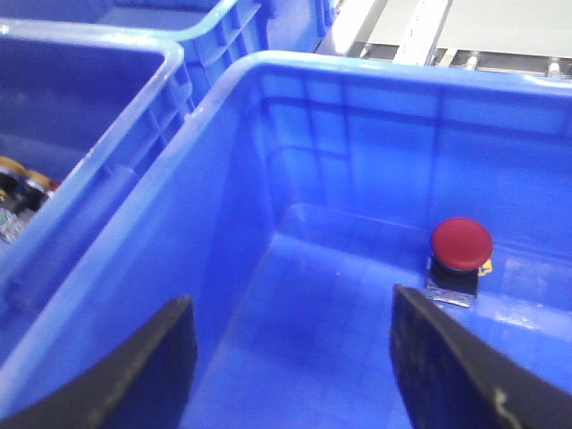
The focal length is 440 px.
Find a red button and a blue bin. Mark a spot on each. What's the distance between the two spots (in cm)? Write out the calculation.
Red button: at (461, 243), depth ≈ 27.7 cm
Blue bin: at (297, 198), depth ≈ 39.7 cm
Offset across the image ≈ 10.6 cm
Depth offset = 39.7 - 27.7 = 12.0 cm
Total distance = √(offset across the image² + depth offset²) = √(10.6² + 12.0²) = 16.0 cm
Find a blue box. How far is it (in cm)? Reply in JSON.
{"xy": [217, 31], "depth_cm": 34.9}
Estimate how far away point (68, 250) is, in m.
0.24
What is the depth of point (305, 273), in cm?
36.4
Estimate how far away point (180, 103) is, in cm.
32.6
